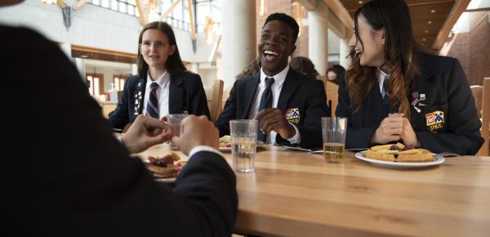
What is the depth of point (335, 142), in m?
1.211
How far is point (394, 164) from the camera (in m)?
1.071
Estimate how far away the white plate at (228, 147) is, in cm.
143.6
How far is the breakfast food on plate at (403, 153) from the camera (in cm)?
111.0
